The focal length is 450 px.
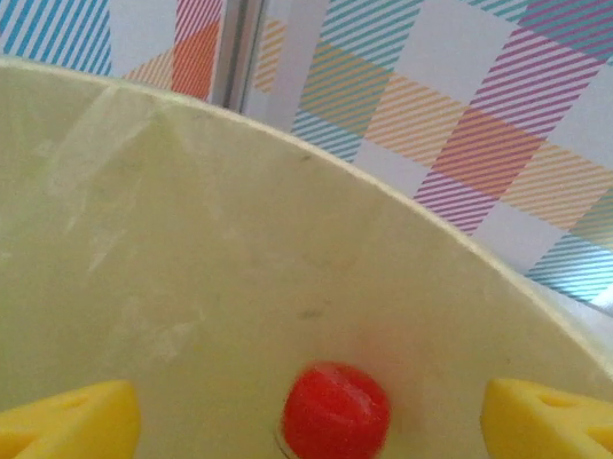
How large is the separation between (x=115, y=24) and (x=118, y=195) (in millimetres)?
243

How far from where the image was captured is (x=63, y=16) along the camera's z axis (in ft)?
0.870

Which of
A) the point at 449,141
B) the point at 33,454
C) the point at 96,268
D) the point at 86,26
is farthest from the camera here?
the point at 449,141

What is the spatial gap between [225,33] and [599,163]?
41.6cm

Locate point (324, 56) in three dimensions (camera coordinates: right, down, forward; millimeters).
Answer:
(20, -190, 494)

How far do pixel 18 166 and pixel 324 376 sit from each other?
103mm

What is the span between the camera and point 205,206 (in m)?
0.126

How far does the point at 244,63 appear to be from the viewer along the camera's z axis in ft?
1.690

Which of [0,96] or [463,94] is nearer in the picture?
[0,96]

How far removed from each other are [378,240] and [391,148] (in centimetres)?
44.2

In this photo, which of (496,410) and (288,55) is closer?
(496,410)

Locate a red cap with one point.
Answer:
(336, 417)

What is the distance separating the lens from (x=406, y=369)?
0.120m

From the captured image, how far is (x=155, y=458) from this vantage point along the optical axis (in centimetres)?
17.6

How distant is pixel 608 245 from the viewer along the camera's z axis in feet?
1.687

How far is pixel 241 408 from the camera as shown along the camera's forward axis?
0.161 metres

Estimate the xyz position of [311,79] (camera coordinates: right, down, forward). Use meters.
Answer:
(0.005, -0.172, 0.516)

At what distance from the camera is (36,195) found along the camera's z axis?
11.9 centimetres
